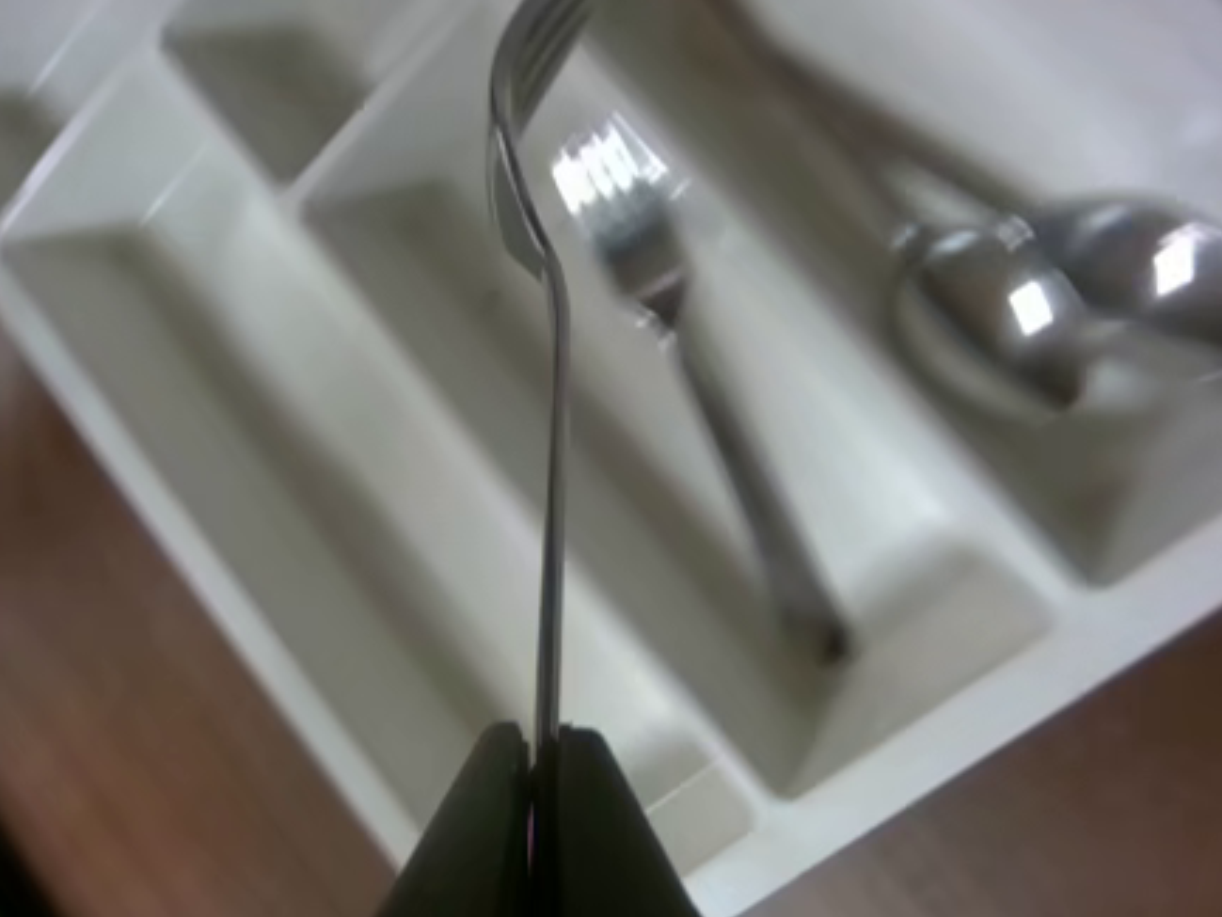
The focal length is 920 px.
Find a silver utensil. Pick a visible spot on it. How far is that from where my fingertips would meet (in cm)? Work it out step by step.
Where the fingertips would meet: pixel (534, 770), depth ~ 9.5 cm
Silver utensil: pixel (611, 173), depth ~ 29.8 cm
Ahead = object depth - fingertip depth = 29.8 - 9.5 = 20.3 cm
Right of the fingertips ~ 2.4 cm
Down from the fingertips ~ -12.0 cm
Straight-line distance = sqrt(ahead**2 + right**2 + down**2) = sqrt(20.3**2 + 2.4**2 + (-12.0)**2) = 23.7 cm
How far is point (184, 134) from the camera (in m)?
0.35
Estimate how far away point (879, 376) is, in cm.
24.8
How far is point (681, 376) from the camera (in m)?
0.31
